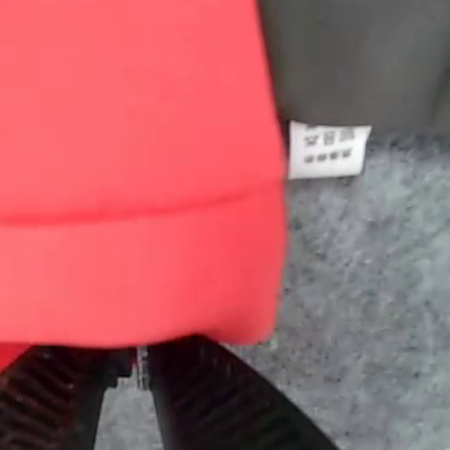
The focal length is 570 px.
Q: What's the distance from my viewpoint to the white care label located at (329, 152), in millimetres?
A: 112 millimetres
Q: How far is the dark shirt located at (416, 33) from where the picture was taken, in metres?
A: 0.099 metres
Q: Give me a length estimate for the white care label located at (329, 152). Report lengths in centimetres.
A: 1.5 centimetres
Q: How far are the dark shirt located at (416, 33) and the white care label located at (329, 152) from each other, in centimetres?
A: 2.6 centimetres
